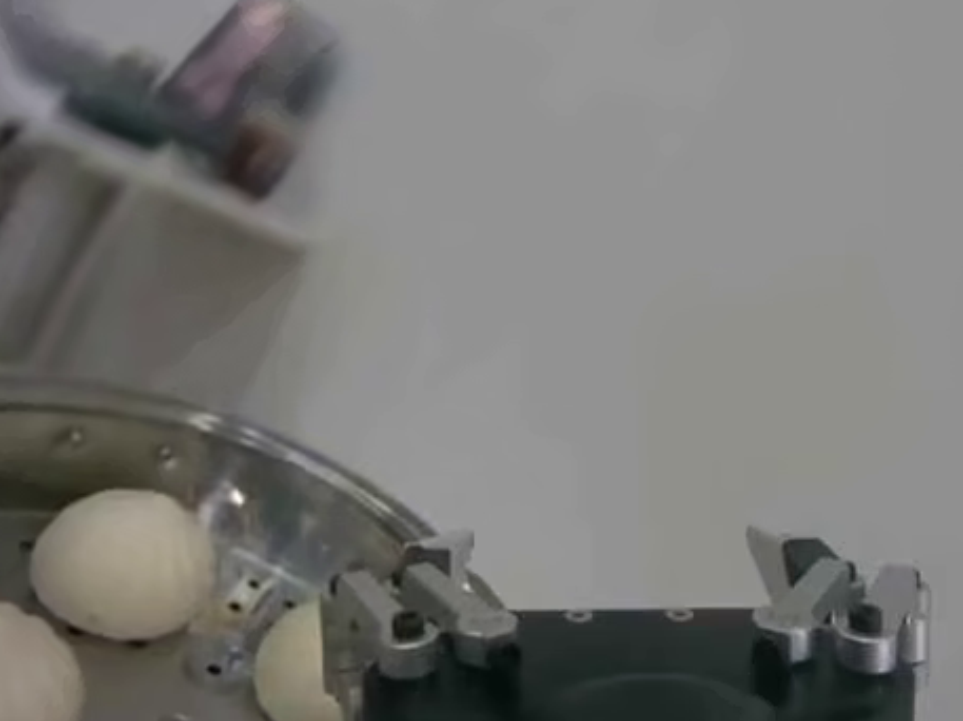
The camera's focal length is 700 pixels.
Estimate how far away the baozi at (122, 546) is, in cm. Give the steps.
Physical span ≈ 6.7 cm
Edge pixels: (122, 490), (122, 641)
Span in the image = 641 - 490 = 151 px
Depth = focal length * physical span / span in the image = 700 * 6.7 / 151 = 31.1 cm
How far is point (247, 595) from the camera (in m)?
0.36
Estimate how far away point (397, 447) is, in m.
0.78
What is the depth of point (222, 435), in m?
0.37
